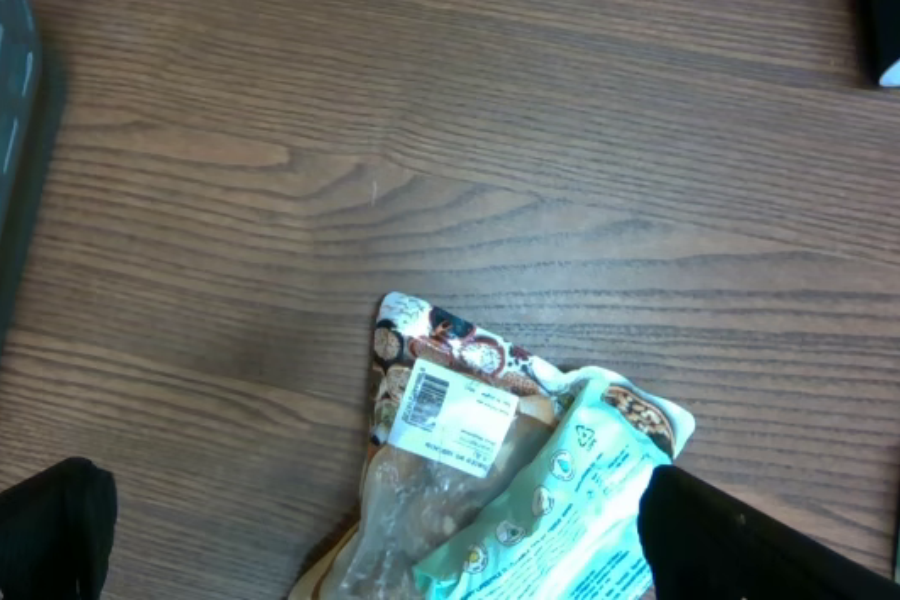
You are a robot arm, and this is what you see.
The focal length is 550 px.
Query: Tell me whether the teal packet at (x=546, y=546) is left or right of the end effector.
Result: right
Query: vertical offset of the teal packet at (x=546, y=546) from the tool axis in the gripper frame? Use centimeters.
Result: down 11.6
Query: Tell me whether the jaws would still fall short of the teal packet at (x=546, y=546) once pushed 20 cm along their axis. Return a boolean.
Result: false
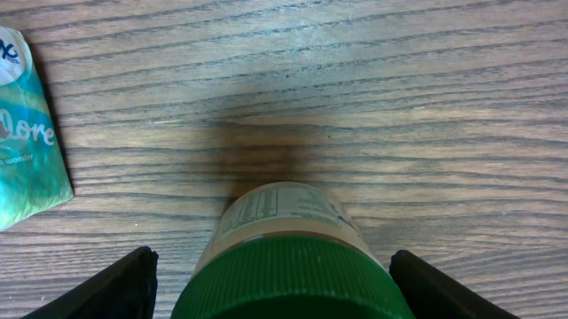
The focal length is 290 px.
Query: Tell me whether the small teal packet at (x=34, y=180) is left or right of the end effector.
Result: left
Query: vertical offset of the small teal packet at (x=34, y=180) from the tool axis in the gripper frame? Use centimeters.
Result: up 1.6
